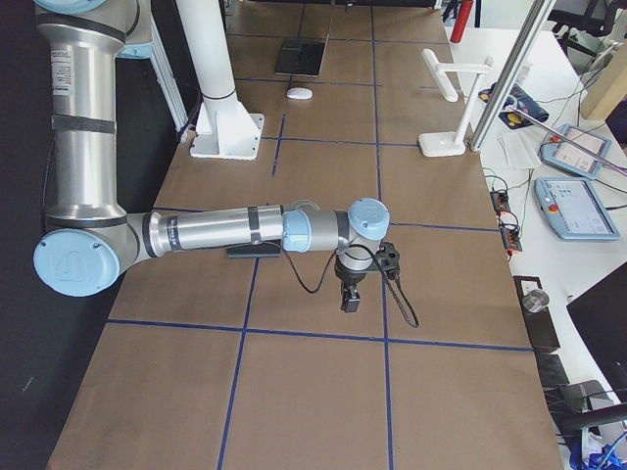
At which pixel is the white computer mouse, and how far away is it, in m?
(299, 93), 1.631 m
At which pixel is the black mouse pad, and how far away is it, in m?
(252, 250), 1.151 m
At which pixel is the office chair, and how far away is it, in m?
(574, 21), 3.109 m
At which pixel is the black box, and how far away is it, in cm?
(540, 326), 106.8 cm
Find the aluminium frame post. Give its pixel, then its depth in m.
(538, 15), 1.017 m
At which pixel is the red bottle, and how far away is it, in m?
(463, 14), 1.997 m
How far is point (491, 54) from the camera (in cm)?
204.3
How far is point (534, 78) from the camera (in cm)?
191.7
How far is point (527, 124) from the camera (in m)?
1.690
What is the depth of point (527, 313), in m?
1.072
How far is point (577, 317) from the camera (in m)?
0.993
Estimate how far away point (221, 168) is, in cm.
138.8
